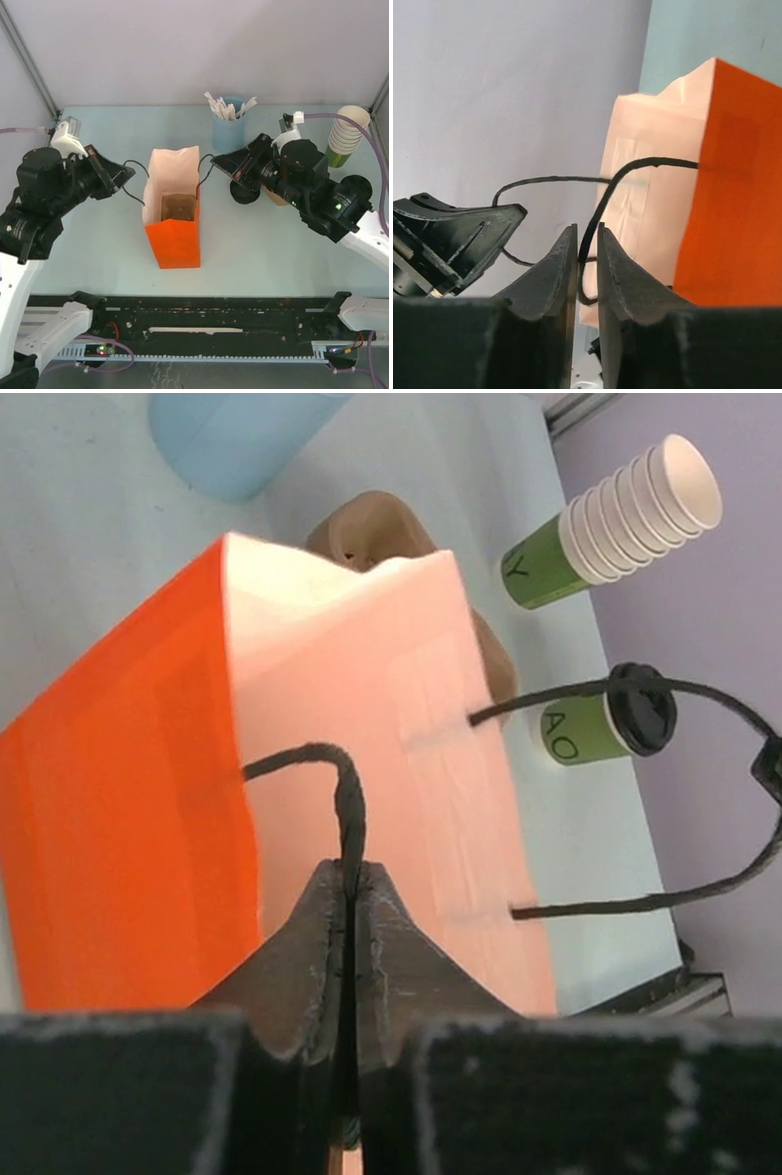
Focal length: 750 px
depth of the takeout coffee seen at (607, 724): 69 cm.
direct distance the point at (658, 987)–the takeout coffee seen at (607, 724): 32 cm.
distance camera to the point at (58, 645): 47 cm.
